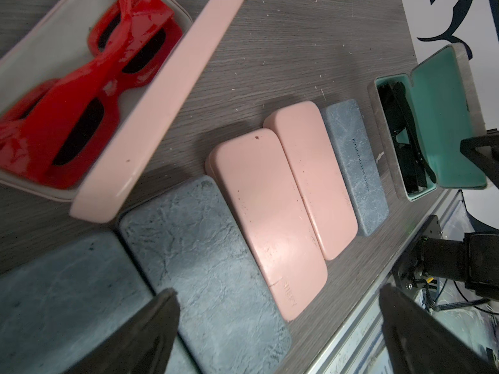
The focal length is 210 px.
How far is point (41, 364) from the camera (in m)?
0.101
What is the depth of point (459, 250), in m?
0.346
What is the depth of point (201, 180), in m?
0.155
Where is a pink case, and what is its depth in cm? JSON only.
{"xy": [246, 164], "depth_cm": 18.1}
